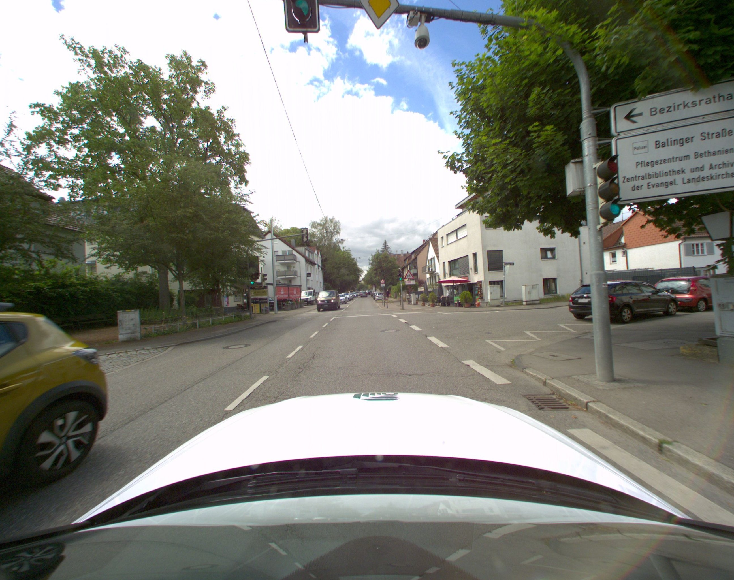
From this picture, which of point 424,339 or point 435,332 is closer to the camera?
point 424,339

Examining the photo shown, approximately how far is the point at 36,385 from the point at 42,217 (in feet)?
47.9

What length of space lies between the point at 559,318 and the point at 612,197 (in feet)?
30.2

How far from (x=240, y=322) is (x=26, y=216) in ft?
30.4

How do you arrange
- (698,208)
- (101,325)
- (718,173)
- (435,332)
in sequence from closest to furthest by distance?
(101,325) < (718,173) < (698,208) < (435,332)

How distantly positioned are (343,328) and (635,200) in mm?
9965

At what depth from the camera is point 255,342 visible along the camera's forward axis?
9560mm

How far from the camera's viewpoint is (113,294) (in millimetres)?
17393

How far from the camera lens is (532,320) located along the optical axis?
11426mm

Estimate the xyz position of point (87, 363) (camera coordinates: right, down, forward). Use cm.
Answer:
(-274, 71, 265)

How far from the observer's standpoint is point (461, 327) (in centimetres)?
1069

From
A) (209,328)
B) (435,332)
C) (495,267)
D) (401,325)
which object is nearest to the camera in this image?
(435,332)

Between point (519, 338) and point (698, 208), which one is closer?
point (698, 208)

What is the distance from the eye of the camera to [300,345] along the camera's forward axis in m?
8.35

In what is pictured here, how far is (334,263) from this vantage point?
7206 cm

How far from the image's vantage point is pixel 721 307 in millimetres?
4324

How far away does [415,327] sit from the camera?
1108 cm

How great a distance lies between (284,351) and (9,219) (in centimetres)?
1129

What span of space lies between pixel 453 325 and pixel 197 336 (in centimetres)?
1033

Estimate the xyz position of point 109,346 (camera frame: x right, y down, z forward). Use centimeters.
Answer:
(-278, 61, 290)

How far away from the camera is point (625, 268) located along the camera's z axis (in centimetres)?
3155

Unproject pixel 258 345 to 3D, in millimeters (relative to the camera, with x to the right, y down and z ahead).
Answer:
(-3694, 1821, 8912)

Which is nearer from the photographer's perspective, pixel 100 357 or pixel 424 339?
pixel 100 357
